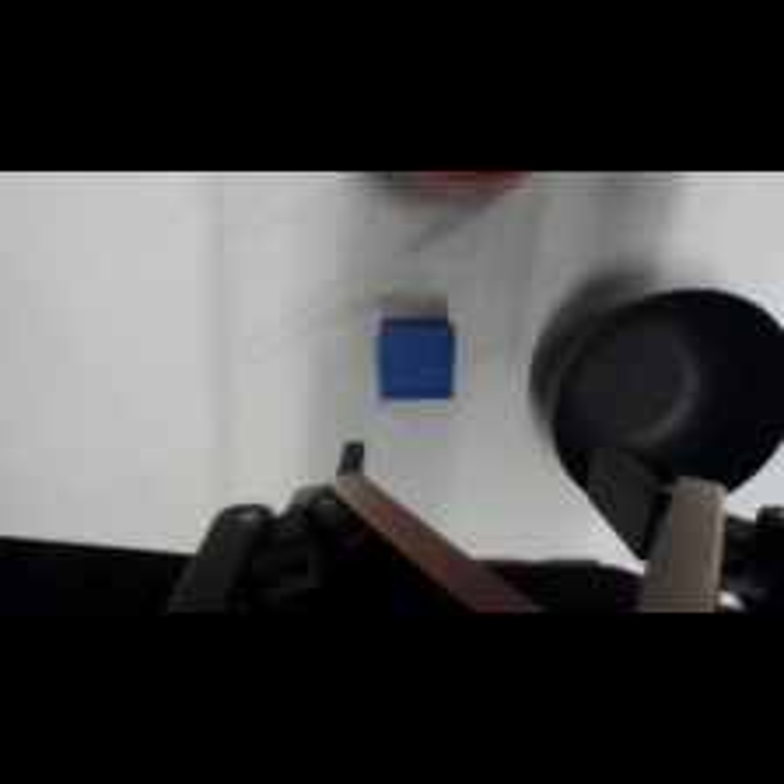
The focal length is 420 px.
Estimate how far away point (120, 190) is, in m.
0.330
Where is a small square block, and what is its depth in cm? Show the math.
Position in the image: (418, 358)
Edge pixels: (416, 320), (416, 397)
Size in pixels = 397 − 320 = 77 px
Physical size ≈ 5.9 cm
Distance = focal length × physical size / size in pixels = 420 × 5.9 / 77 = 32.2 cm
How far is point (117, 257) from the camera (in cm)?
34.6
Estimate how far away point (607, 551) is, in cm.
42.4
